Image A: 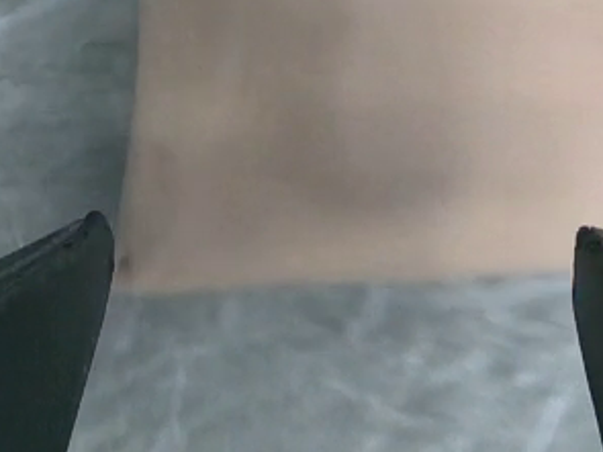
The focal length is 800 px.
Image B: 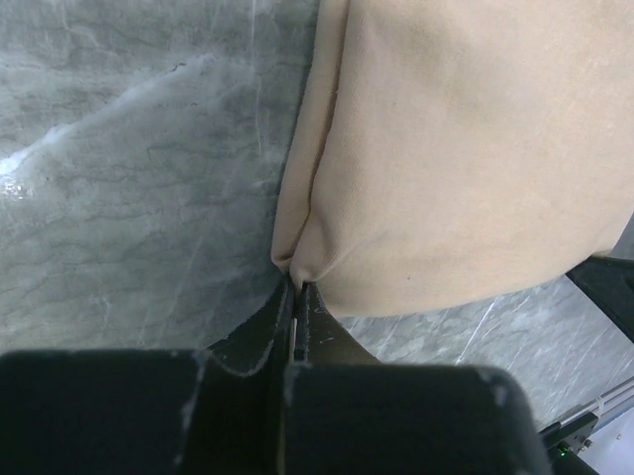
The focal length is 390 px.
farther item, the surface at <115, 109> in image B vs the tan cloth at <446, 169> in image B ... The tan cloth at <446, 169> in image B
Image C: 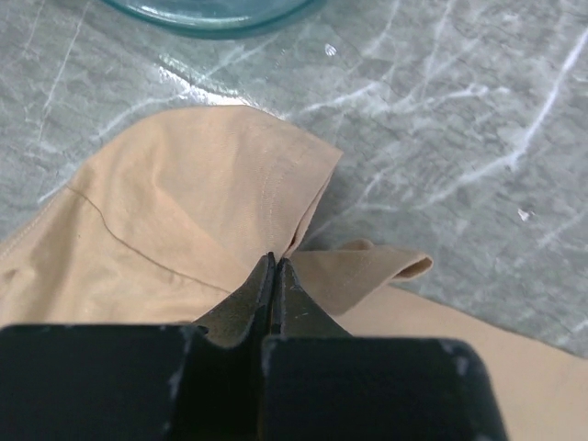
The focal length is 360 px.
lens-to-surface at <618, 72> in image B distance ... 187mm
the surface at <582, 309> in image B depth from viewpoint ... 324mm
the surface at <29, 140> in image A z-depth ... 195mm
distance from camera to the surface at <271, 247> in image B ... 140mm
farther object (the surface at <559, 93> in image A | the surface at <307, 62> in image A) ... The surface at <559, 93> in image A
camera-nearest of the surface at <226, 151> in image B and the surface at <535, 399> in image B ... The surface at <226, 151> in image B
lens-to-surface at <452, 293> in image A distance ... 271mm
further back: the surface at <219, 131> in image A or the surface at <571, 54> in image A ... The surface at <571, 54> in image A
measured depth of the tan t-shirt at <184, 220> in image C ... 231mm
